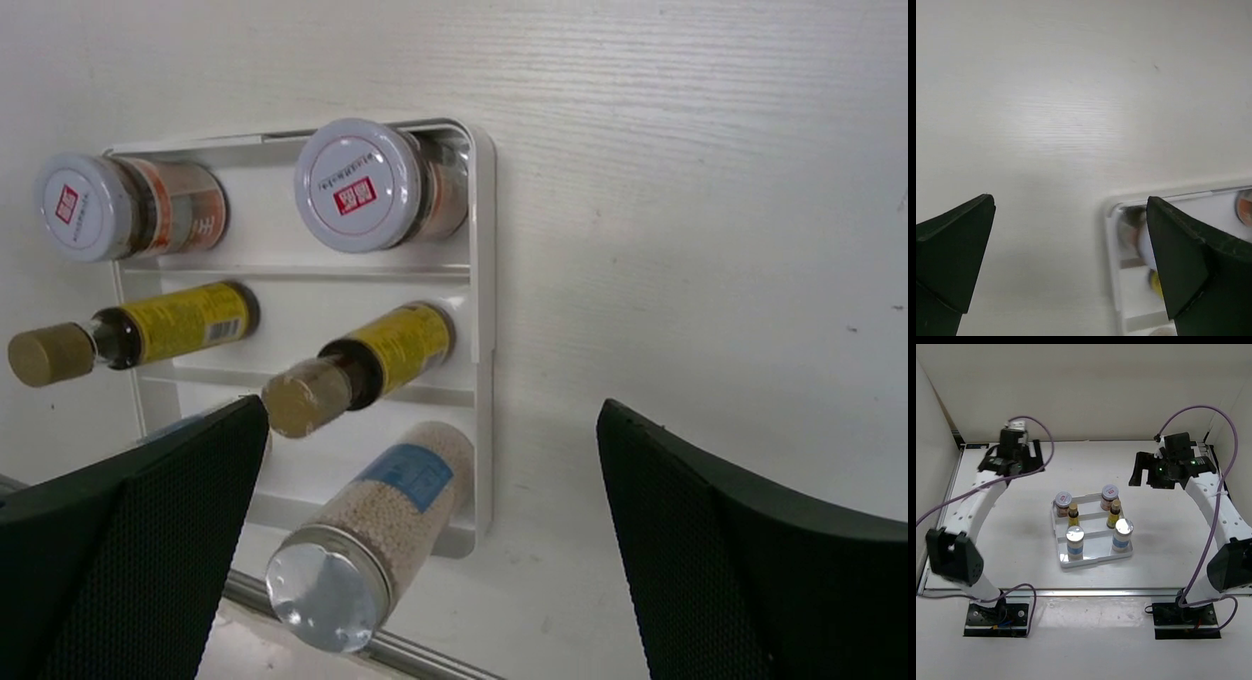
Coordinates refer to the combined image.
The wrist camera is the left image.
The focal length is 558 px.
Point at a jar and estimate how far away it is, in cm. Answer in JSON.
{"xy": [358, 185], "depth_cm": 25.5}
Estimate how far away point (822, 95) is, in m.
0.27
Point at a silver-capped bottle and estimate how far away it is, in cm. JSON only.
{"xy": [376, 524], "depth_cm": 26.8}
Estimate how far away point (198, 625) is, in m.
0.11
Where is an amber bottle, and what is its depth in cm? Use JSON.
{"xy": [391, 345], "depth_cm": 28.4}
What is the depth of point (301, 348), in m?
0.40
